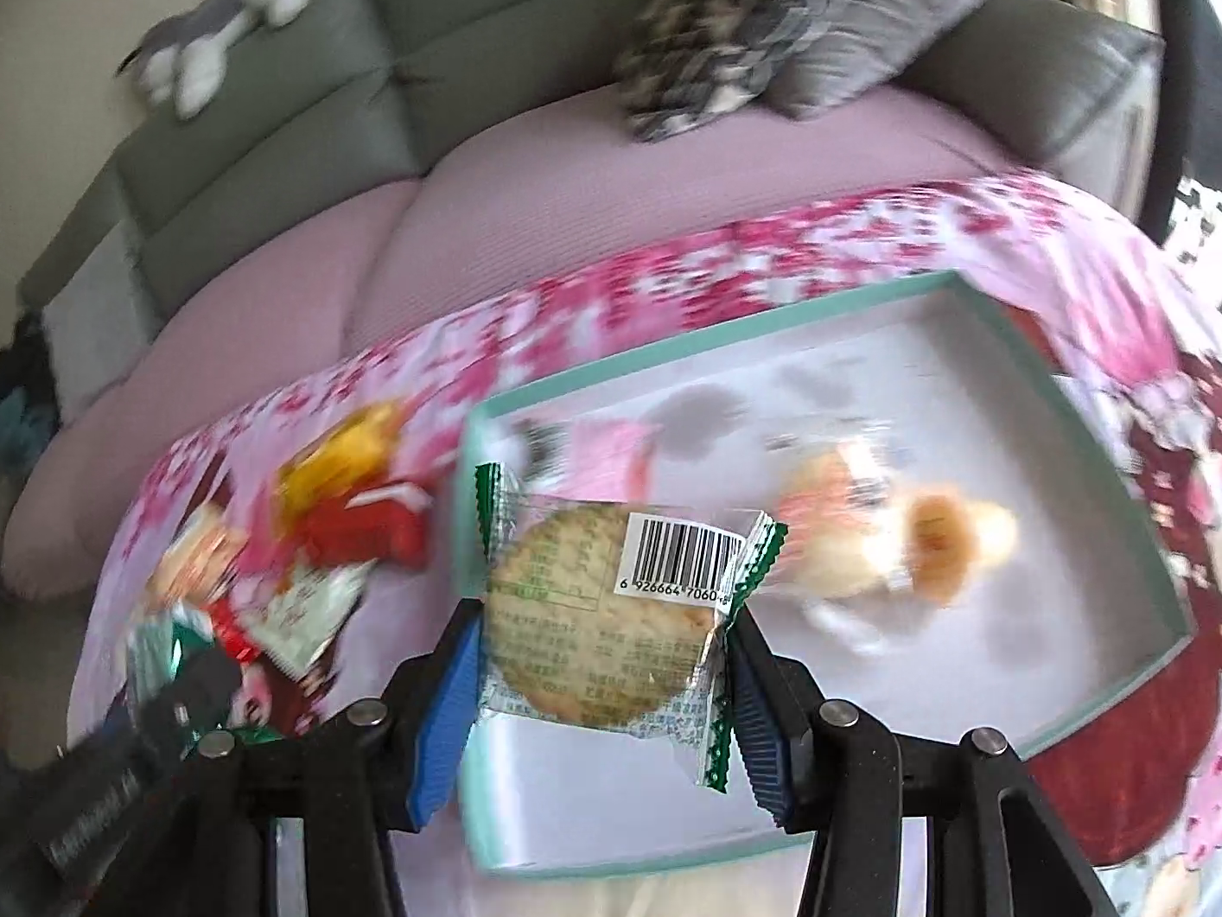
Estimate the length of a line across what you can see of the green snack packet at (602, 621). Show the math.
Real span ≈ 4.9 cm
Opposite edges: (578, 725), (630, 504)
Span in the image = √((630 - 578)² + (725 - 504)²) = 227 px
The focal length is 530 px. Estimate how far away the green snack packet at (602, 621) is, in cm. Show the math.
Distance from the camera = focal length × real span / span in the image = 530 × 4.9 / 227 = 11.4 cm
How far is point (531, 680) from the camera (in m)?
0.105
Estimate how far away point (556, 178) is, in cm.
48.0
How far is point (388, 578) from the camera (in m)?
0.275
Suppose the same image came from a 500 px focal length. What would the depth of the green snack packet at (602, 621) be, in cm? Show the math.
Distance from the camera = focal length × real span / span in the image = 500 × 4.9 / 227 = 10.8 cm
